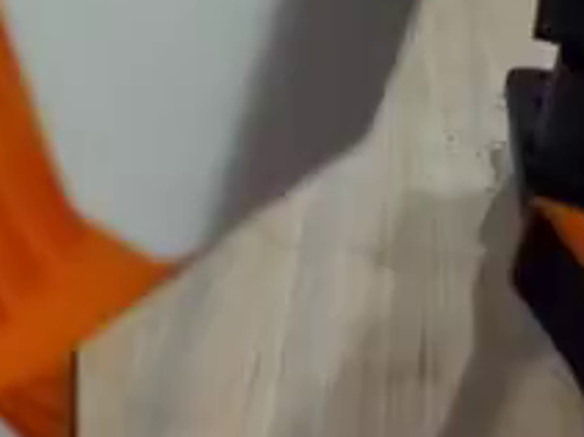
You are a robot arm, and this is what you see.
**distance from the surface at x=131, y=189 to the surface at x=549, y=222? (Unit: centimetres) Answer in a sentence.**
distance from the surface at x=131, y=189 to the surface at x=549, y=222 is roughly 9.7 cm

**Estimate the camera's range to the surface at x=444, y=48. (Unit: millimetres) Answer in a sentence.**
The surface at x=444, y=48 sits 649 mm from the camera.

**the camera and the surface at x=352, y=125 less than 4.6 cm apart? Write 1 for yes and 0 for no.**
0

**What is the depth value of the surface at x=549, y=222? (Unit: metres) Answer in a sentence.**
The distance between the lens and the surface at x=549, y=222 is 0.169 m.

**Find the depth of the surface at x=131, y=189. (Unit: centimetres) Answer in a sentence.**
Relative to the camera, the surface at x=131, y=189 sits at a depth of 8.8 cm.

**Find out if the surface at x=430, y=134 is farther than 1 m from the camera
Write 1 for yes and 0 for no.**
0

